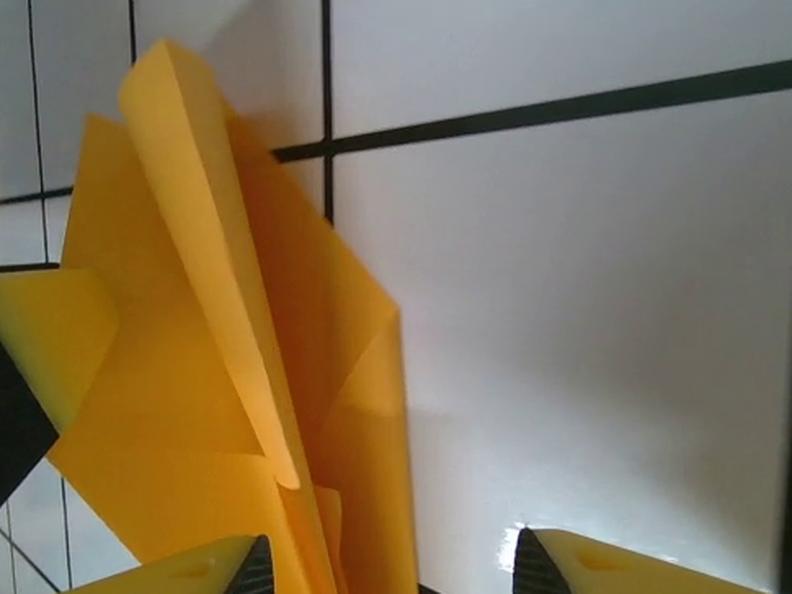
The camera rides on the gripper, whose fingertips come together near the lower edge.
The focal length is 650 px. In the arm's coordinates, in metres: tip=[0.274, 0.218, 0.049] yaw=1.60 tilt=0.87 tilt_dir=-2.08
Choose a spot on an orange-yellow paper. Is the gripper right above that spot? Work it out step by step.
Orange-yellow paper: pixel (234, 325)
Where the gripper would land: (541, 501)
Offset right in the picture ≈ -0.061 m
Offset up in the picture ≈ 0.033 m
Picture right, in the arm's axes = (cos(yaw), sin(yaw)) = (cos(1.60), sin(1.60)) = (-0.029, 1.000)
Picture up, in the arm's axes = (-sin(yaw), cos(yaw)) = (-1.000, -0.029)
Move = offset right × picture right + offset up × picture up = -0.061 × (-0.029, 1.000) + 0.033 × (-1.000, -0.029) = (-0.031, -0.062) m
Target = tip + move = (0.274, 0.218) + (-0.031, -0.062) = (0.243, 0.156) m
Length of the move = √((-0.031)² + (-0.062)²) = 0.069 m
Lined up (within 0.02 m)? 0.069 ≥ 0.02, so no
